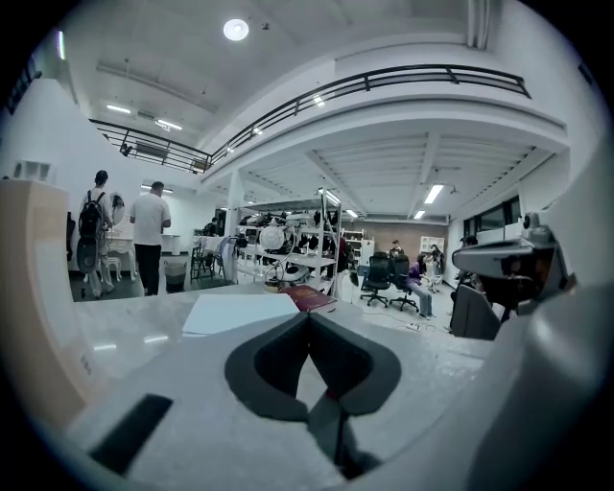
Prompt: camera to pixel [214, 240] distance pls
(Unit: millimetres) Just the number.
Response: 1784

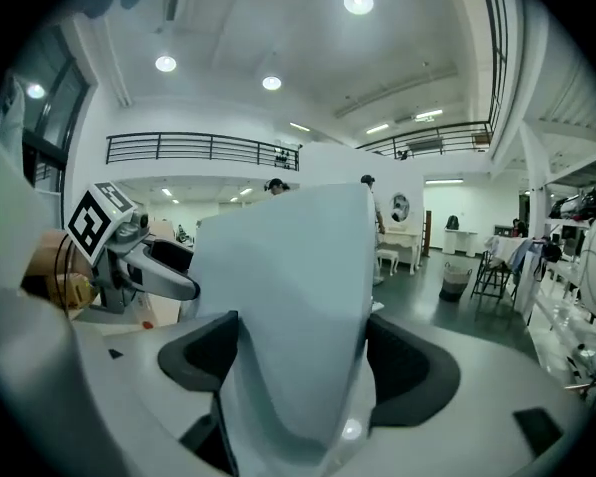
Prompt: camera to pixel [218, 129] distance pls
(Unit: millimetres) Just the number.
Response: 3779

